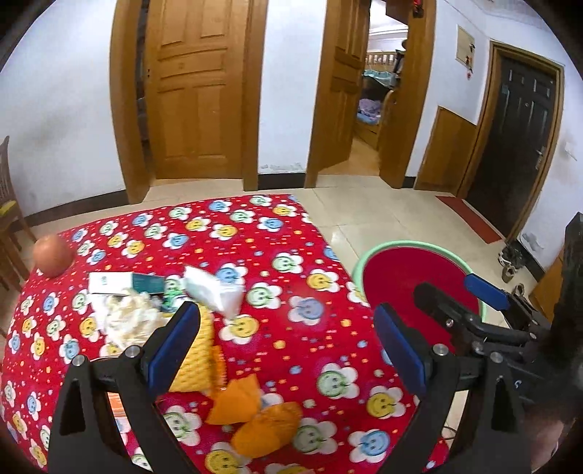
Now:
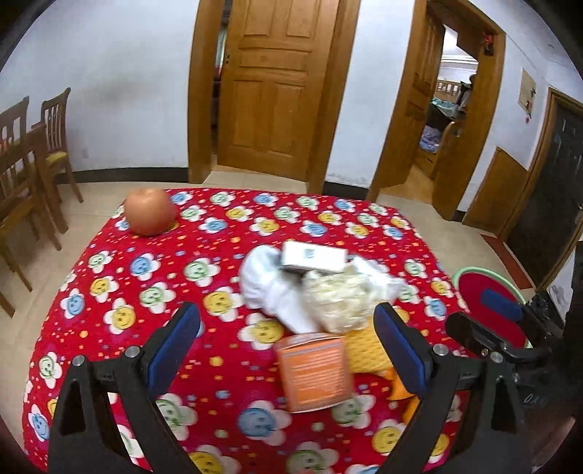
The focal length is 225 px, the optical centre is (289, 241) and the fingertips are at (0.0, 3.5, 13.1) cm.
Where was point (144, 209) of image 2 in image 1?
[45, 256]
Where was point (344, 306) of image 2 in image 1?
[117, 329]
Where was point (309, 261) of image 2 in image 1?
[104, 287]
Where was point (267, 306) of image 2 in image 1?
[101, 328]
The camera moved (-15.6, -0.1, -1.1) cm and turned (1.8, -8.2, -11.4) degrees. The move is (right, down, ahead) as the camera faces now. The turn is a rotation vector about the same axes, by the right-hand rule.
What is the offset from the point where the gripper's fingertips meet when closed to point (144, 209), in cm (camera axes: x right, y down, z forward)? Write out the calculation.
Same point in image 1: (45, 256)
Lens distortion: too large to triangulate
Depth ≈ 24.3 cm
Right of the camera ≈ -18.6 cm
Down from the camera ≈ -4.1 cm
Offset = (right, down, depth) − fingertips = (-18.6, -4.1, 24.3) − (0.0, 3.5, 13.1) = (-18.6, -7.6, 11.2) cm
Between the fingers? no
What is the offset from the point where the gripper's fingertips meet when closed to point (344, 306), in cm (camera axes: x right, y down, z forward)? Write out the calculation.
Same point in image 1: (117, 329)
Lens distortion: too large to triangulate
Depth ≈ 14.5 cm
Right of the camera ≈ 3.8 cm
Down from the camera ≈ 4.4 cm
Offset = (right, down, depth) − fingertips = (3.8, 4.4, 14.5) − (0.0, 3.5, 13.1) = (3.8, 0.9, 1.4) cm
Between the fingers? maybe
